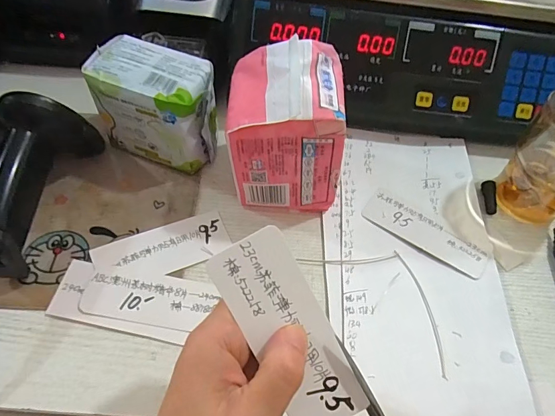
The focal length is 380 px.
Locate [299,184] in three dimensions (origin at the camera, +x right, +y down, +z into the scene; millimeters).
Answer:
(19, -20, 325)

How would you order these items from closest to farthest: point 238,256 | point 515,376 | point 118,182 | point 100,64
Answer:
1. point 238,256
2. point 515,376
3. point 100,64
4. point 118,182

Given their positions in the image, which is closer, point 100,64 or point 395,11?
point 100,64

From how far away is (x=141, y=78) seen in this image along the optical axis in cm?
31.2

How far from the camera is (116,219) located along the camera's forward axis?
1.102 feet

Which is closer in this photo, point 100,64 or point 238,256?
point 238,256

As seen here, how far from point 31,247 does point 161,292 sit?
0.387ft

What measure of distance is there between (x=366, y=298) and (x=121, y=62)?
0.282 metres

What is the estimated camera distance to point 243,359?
0.192 meters

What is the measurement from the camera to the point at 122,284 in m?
0.299

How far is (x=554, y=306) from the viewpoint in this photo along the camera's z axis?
322 mm

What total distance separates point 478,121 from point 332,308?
10.09 inches

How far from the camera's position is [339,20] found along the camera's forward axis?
1.225 feet

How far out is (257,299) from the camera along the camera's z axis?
19.7 centimetres

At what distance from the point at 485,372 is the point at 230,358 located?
209 mm

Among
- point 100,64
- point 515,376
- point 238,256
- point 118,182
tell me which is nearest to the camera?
point 238,256

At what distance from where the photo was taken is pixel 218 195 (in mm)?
360

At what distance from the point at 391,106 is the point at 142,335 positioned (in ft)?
1.026

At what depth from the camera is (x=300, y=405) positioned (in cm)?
19.9

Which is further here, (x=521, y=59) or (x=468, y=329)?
(x=521, y=59)

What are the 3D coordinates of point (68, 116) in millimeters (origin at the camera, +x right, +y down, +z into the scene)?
(-176, -77, 322)

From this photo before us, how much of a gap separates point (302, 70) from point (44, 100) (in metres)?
0.206

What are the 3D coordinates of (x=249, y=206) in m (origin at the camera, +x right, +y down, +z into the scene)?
(-0.026, -0.001, 0.353)
